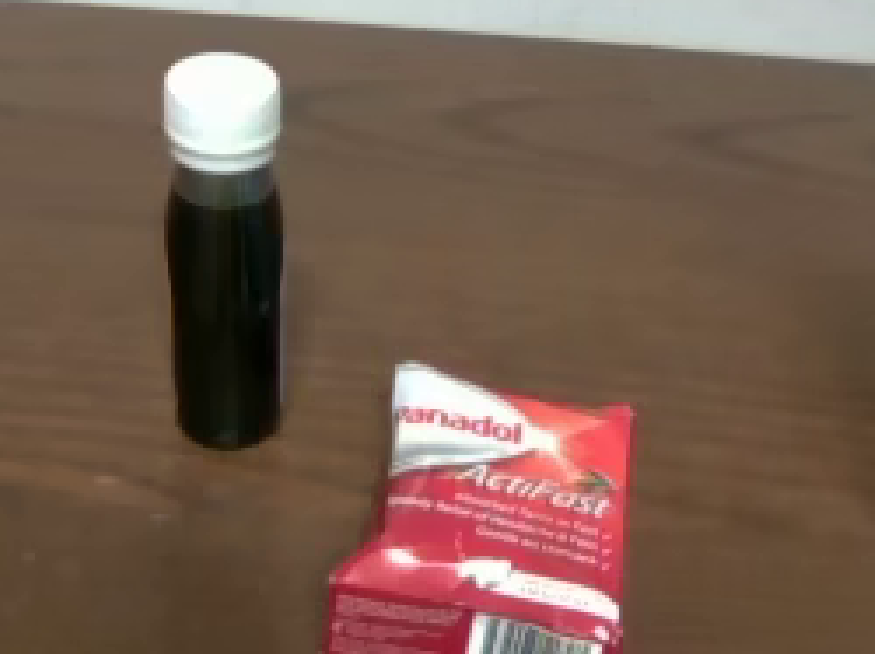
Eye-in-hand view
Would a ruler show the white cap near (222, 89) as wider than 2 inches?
nope
